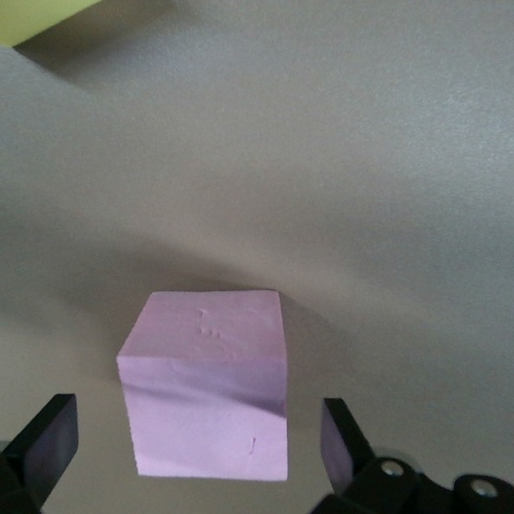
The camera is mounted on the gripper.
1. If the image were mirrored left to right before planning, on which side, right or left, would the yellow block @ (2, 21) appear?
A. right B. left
A
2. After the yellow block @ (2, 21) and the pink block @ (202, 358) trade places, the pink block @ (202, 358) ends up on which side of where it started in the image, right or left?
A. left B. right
A
